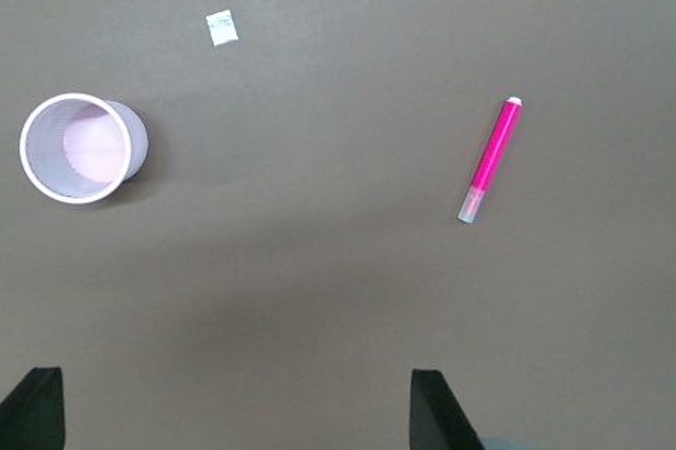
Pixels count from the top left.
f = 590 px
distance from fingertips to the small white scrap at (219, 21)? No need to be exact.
17 inches.

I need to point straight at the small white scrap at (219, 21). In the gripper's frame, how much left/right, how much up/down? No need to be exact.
Left by 2 inches; up by 6 inches.

